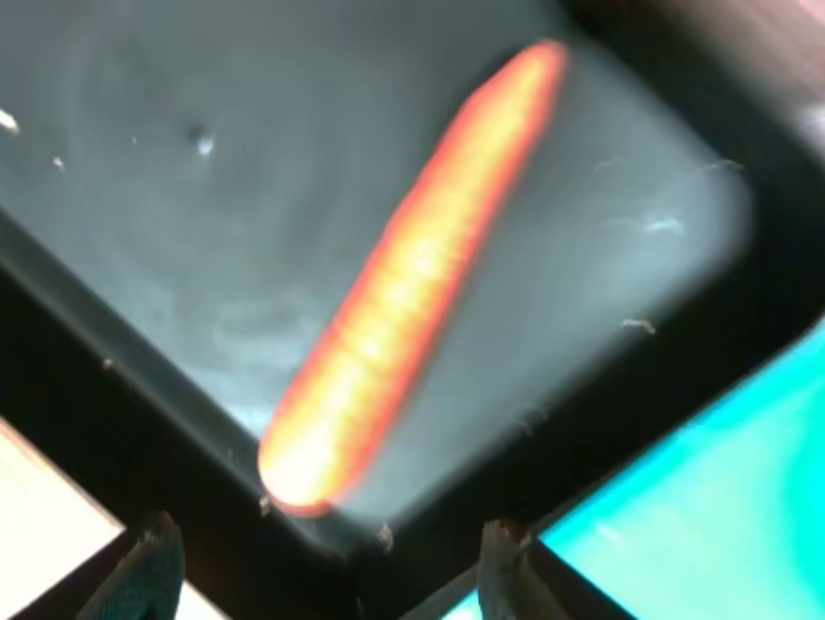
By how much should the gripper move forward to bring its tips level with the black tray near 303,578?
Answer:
0.073 m.
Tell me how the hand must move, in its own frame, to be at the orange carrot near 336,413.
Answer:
Right 0.002 m, down 0.024 m and forward 0.073 m.
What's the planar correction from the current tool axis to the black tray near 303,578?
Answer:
Left 0.009 m and down 0.091 m.
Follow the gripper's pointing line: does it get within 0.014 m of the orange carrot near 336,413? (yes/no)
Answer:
No.
